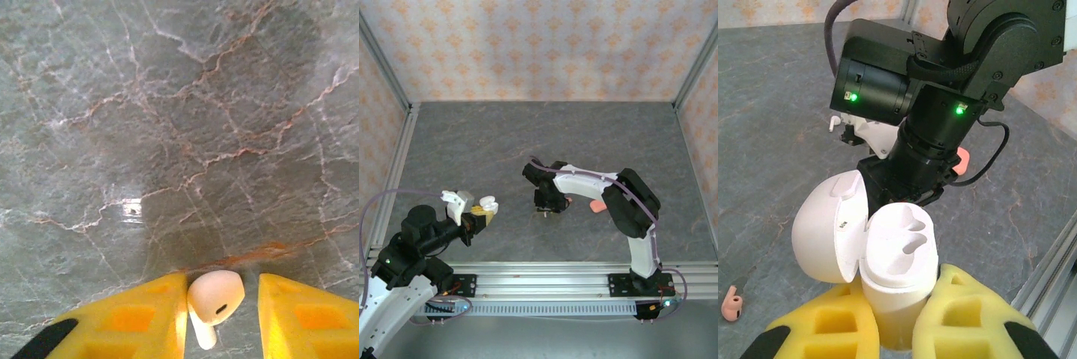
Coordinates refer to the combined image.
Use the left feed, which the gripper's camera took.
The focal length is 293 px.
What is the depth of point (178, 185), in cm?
8.0
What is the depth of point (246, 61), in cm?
6.5
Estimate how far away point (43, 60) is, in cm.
6.9
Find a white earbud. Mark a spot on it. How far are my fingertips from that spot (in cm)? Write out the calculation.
Where the fingertips would meet: pixel (223, 287), depth ≈ 9.3 cm
White earbud: pixel (216, 293), depth ≈ 8.7 cm
Ahead = object depth - fingertip depth = 8.7 - 9.3 = -0.6 cm
Right of the fingertips ≈ -0.2 cm
Down from the fingertips ≈ 0.0 cm
Total distance = sqrt(ahead^2 + right^2 + down^2) = sqrt((-0.6)^2 + (-0.2)^2 + 0.0^2) = 0.6 cm
